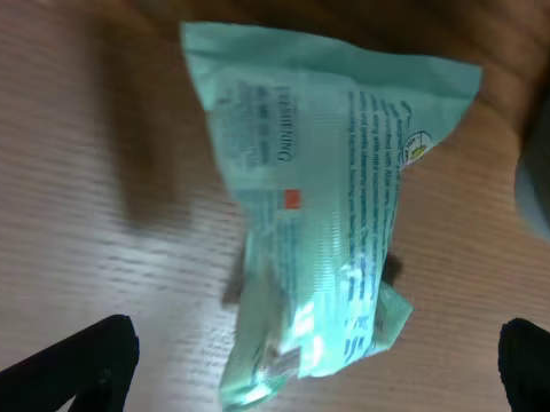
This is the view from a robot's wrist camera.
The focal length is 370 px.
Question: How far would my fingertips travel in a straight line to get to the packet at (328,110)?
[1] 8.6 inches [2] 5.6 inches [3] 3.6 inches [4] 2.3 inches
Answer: 4

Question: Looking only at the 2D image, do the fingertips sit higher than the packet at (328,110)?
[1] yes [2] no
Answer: 2

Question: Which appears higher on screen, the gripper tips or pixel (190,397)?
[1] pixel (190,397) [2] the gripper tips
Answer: 2

